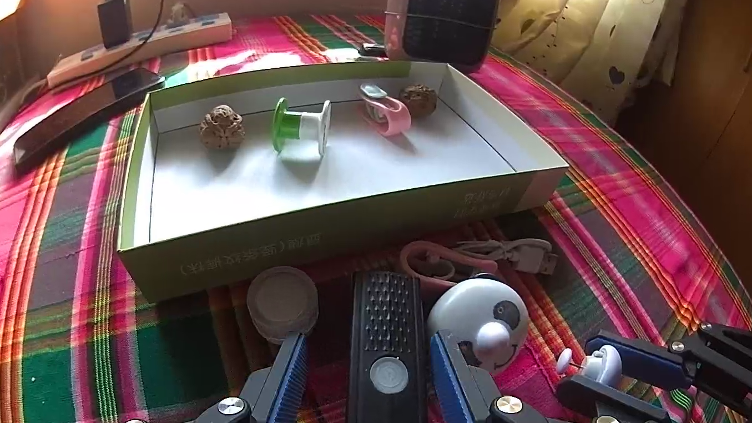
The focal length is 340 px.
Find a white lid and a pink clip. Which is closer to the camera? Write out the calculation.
White lid: pixel (283, 297), depth ≈ 12.6 cm
Pink clip: pixel (437, 257), depth ≈ 15.0 cm
Depths: 12.6 < 15.0
Closer to the camera: white lid
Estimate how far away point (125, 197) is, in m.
0.121
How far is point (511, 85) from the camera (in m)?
0.362
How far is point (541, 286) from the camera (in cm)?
16.9
